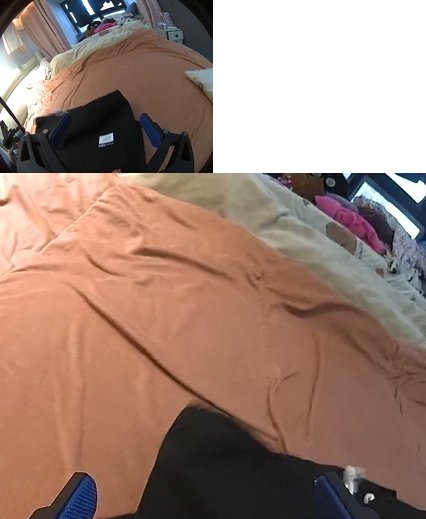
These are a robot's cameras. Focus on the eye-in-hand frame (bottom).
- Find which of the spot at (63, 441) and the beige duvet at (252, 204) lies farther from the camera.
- Comparing how far the spot at (63, 441) and the beige duvet at (252, 204) are from the camera, the farther is the beige duvet at (252, 204).
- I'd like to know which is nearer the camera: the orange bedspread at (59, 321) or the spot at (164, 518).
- From the camera's viewpoint, the closer of the orange bedspread at (59, 321) and the spot at (164, 518) is the spot at (164, 518).
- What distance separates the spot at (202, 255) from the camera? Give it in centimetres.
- Relative to the camera, the spot at (202, 255) sits at a depth of 60.0cm.
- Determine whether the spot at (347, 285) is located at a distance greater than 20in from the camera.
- yep
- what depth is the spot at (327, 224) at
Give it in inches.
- The estimated depth of the spot at (327, 224) from the camera is 53.7in.
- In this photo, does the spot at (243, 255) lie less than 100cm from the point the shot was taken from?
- yep
